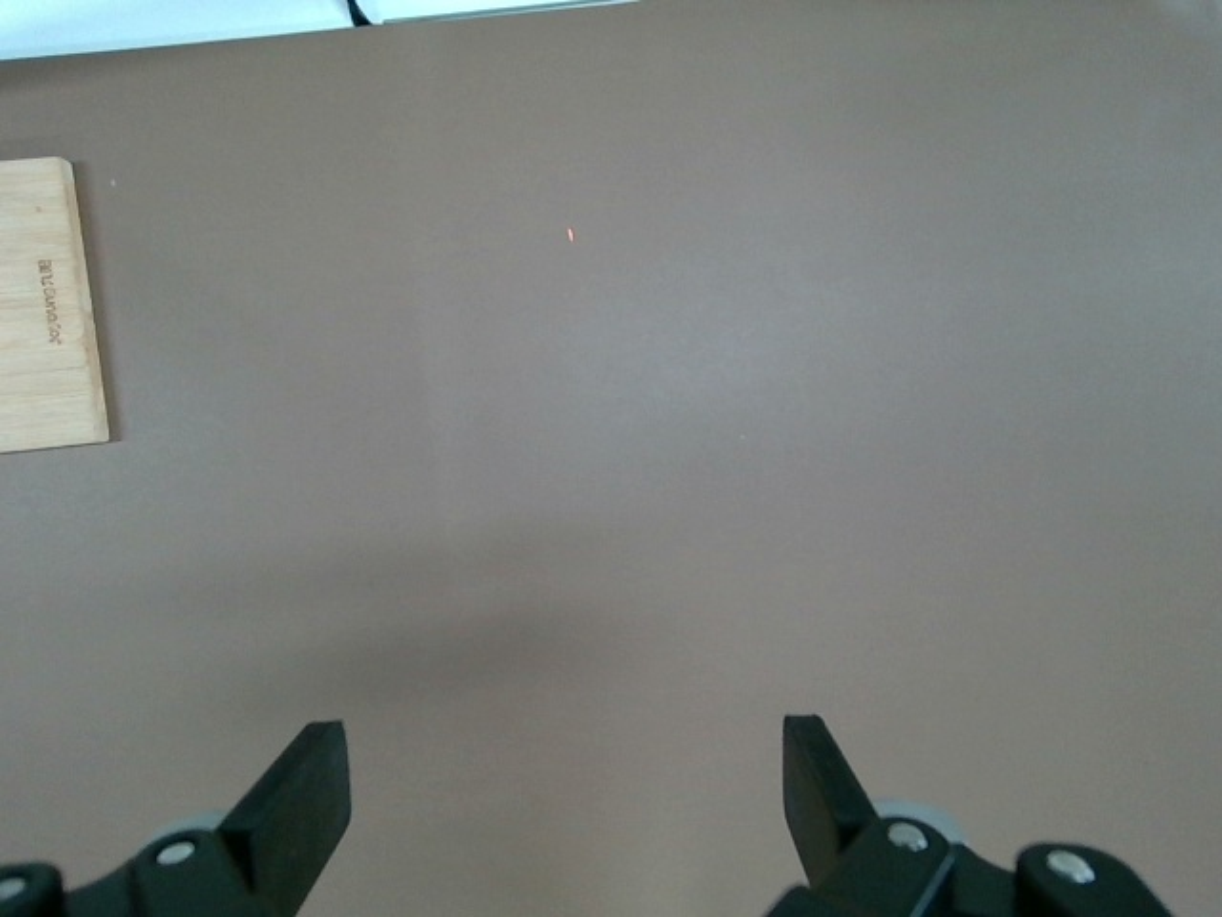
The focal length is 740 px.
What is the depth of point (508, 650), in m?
0.649
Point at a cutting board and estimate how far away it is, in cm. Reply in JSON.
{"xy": [52, 405], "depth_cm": 62.4}
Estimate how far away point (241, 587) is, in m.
0.641
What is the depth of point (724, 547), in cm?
65.1
